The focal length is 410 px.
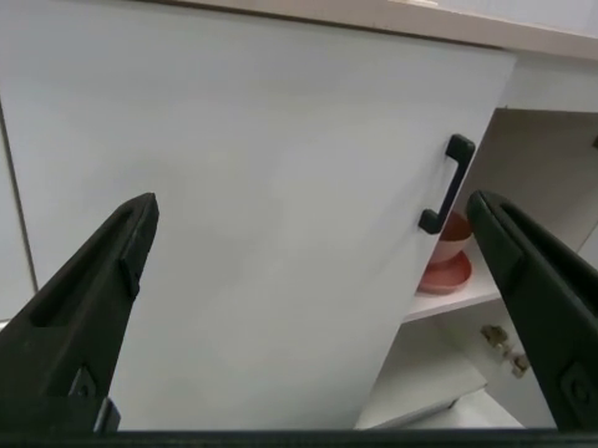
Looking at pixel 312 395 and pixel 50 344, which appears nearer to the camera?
pixel 50 344

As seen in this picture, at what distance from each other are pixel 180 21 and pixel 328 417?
0.522m

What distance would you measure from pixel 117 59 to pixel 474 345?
86.7cm

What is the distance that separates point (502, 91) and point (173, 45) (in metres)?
0.299

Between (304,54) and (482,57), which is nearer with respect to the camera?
(304,54)

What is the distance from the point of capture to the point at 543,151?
71.6 centimetres

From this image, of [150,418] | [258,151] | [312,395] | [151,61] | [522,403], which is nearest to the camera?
[151,61]

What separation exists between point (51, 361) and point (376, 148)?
0.305m

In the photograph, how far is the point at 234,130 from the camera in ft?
0.890

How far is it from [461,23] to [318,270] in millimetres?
232

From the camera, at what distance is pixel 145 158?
253mm

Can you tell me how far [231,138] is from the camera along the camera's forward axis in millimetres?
274

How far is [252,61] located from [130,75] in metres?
0.073

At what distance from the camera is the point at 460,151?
38.0cm

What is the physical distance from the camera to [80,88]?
216 mm

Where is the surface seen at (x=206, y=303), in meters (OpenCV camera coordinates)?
(-0.078, 0.067, 0.341)

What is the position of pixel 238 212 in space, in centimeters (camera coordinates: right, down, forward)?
(-4.6, -0.9, 30.8)

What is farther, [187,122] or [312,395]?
[312,395]

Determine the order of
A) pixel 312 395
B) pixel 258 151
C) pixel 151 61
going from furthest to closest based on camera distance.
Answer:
pixel 312 395 → pixel 258 151 → pixel 151 61

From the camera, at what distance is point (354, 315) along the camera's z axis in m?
0.460

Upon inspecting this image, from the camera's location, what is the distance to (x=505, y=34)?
0.322 metres

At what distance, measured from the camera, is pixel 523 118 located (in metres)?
0.734

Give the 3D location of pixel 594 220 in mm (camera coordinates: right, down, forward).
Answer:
(470, -5, 660)
